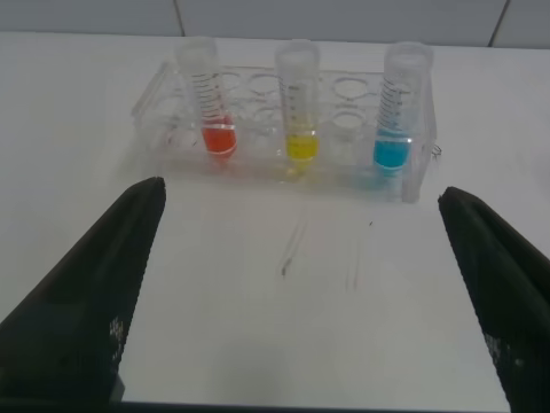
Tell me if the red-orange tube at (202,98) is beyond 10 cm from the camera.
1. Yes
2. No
1
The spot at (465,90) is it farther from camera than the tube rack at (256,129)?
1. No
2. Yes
2
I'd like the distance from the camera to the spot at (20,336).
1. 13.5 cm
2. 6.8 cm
2
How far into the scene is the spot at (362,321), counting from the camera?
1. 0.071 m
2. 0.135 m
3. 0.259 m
3
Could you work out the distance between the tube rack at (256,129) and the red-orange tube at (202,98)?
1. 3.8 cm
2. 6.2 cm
2
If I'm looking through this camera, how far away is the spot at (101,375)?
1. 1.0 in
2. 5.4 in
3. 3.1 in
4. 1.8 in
3
